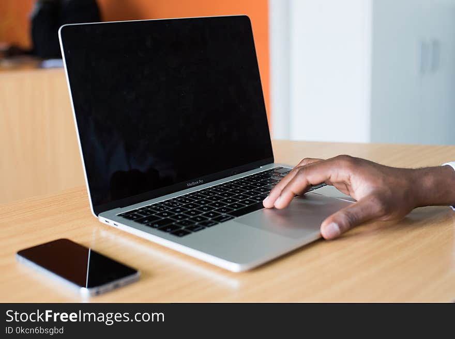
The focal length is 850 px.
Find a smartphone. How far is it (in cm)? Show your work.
Pixel: (78, 267)
Opposite edges: (19, 251), (136, 280)
Apparent span = √((136 - 19)² + (280 - 251)²) = 121 px
Actual span ≈ 12.0 cm
Distance from the camera = focal length · actual span / apparent span = 850 · 12.0 / 121 = 84.3 cm
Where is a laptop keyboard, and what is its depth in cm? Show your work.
Pixel: (209, 204)
Opposite edges: (119, 215), (323, 184)
Apparent span = √((323 - 119)² + (215 - 184)²) = 206 px
Actual span ≈ 24.1 cm
Distance from the camera = focal length · actual span / apparent span = 850 · 24.1 / 206 = 99.4 cm
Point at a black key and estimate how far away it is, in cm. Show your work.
Pixel: (247, 209)
Opposite edges: (230, 214), (262, 205)
Apparent span = √((262 - 230)² + (214 - 205)²) = 33 px
Actual span ≈ 3.8 cm
Distance from the camera = focal length · actual span / apparent span = 850 · 3.8 / 33 = 97.9 cm
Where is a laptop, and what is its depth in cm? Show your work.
Pixel: (183, 139)
Opposite edges: (94, 23), (276, 257)
Apparent span = √((276 - 94)² + (257 - 23)²) = 296 px
Actual span ≈ 36.0 cm
Distance from the camera = focal length · actual span / apparent span = 850 · 36.0 / 296 = 103.4 cm
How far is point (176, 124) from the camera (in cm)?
108.1
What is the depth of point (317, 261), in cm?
86.8
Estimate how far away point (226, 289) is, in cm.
81.7
